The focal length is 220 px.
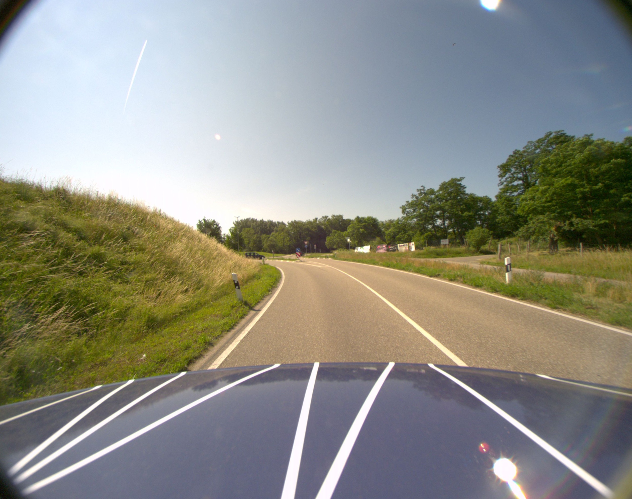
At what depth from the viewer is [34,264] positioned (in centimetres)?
510

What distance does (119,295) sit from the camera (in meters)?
5.81

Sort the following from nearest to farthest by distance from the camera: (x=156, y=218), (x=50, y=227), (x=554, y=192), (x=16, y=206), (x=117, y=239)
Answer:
(x=50, y=227) → (x=16, y=206) → (x=117, y=239) → (x=156, y=218) → (x=554, y=192)

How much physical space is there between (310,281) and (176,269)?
6.14 m

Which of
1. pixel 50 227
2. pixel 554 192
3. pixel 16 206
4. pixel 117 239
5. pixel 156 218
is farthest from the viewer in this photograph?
pixel 554 192

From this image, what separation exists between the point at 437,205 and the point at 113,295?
224 feet

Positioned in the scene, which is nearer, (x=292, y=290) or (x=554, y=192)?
(x=292, y=290)

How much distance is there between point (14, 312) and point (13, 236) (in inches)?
129

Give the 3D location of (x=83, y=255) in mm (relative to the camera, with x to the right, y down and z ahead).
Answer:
(-7031, 101, 6684)

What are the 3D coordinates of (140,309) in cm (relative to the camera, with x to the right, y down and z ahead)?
(-438, 142, 549)

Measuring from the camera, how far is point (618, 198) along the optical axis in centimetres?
2218

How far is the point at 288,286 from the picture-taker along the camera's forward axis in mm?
10566

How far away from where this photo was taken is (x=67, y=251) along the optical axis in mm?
6331

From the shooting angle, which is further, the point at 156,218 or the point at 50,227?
the point at 156,218

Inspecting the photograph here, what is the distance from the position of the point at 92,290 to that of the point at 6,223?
3.84 m

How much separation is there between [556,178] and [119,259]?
42.2 m

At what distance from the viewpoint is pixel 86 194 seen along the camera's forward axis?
1032 centimetres

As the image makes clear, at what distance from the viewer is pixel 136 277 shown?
24.9ft

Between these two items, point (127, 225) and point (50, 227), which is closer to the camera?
point (50, 227)

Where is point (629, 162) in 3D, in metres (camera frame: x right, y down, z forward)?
(30.94, -8.87, 21.98)

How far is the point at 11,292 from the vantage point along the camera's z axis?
4287 mm

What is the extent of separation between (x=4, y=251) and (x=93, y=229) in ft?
10.6

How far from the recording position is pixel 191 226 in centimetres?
1931
